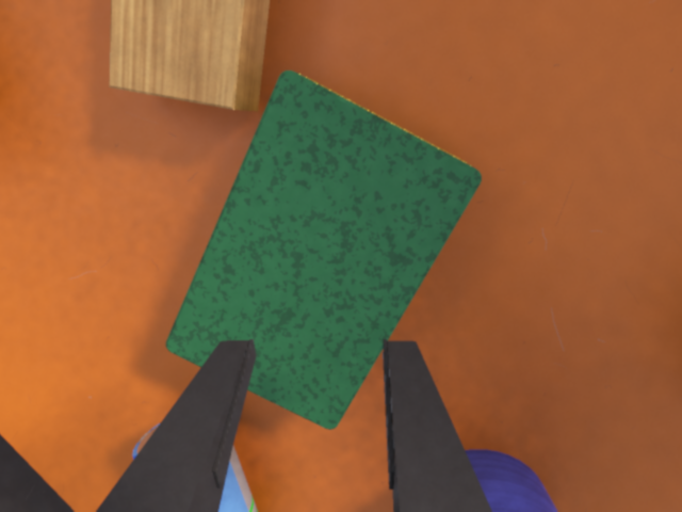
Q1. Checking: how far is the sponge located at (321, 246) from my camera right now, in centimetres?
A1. about 13.9 centimetres

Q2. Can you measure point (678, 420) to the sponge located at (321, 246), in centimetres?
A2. about 15.0 centimetres

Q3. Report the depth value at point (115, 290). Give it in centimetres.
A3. about 18.5 centimetres

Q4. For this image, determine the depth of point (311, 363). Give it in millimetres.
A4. about 150 millimetres

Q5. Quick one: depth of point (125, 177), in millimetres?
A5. about 173 millimetres

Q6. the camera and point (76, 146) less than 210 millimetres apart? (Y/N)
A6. Y

